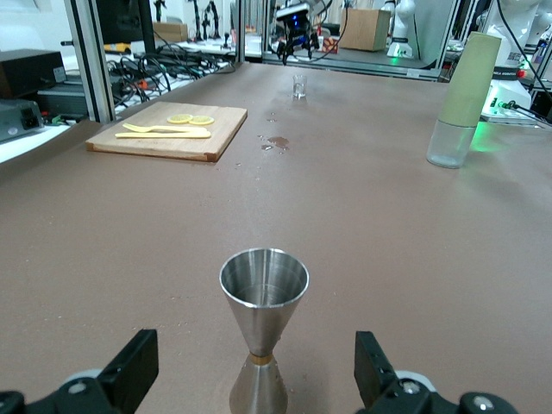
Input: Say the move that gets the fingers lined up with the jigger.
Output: Right: 0.1 centimeters, up: 1.8 centimeters.
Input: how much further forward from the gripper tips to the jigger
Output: 3.6 centimeters.
